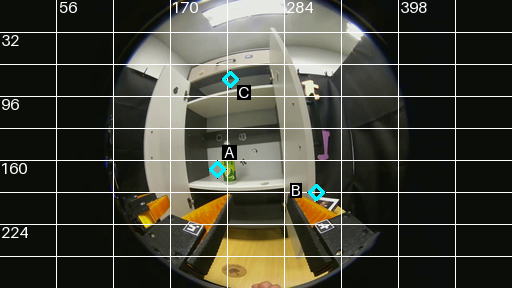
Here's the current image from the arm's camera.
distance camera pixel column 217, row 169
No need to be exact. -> about 84 centimetres
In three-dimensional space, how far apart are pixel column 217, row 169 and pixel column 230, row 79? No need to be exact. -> about 71 centimetres
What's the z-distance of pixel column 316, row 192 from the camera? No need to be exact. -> about 92 centimetres
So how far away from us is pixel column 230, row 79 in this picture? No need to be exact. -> about 58 centimetres
